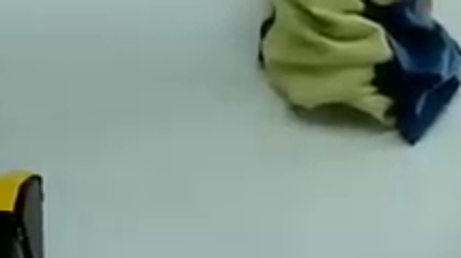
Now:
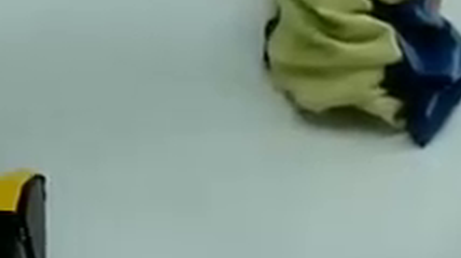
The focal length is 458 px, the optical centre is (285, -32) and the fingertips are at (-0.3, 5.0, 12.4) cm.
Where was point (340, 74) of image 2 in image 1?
[332, 71]
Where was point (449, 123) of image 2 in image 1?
[439, 121]
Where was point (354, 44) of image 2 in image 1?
[345, 42]
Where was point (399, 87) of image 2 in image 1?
[389, 85]
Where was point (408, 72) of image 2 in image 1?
[398, 70]
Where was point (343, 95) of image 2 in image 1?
[334, 92]
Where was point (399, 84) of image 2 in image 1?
[389, 83]
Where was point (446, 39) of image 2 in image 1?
[437, 41]
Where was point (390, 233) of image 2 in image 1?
[381, 227]
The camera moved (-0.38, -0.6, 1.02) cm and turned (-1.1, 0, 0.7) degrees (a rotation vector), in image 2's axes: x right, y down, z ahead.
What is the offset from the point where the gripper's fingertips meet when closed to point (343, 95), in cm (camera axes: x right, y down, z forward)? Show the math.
Same point in image 1: (334, 92)
Lens distortion: small
Without the rotation = (334, 92) rotated by (1.1, 0, -0.7) degrees = (335, 82)
Parallax in y = 82 − 95 = -13 px
Pixels from centre = 82 − (-32) = 114 px
Depth = (focal length × move down − pixels from centre × move ahead) ÷ parallax = (458 × (-0.6) − 114 × 1.02) ÷ (-13) = (-274.8 − 116.28) ÷ (-13) = -391.08 ÷ (-13) = 30.1 cm
Right of the camera ≈ 3.9 cm
Down from the camera ≈ 8.6 cm
Offset = (right, down, depth) − fingertips = (3.9, 8.6, 30.1) − (-0.3, 5.0, 12.4) = (4.2, 3.6, 17.7) cm
Between the fingers? no
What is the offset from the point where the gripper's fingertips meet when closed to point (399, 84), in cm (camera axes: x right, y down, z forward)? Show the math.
Same point in image 1: (389, 83)
Lens distortion: too large to triangulate
Estimated depth ≈ 31.7 cm
Right of the camera ≈ 8.3 cm
Down from the camera ≈ 8.4 cm
Offset = (right, down, depth) − fingertips = (8.3, 8.4, 31.7) − (-0.3, 5.0, 12.4) = (8.6, 3.4, 19.3) cm
Between the fingers? no
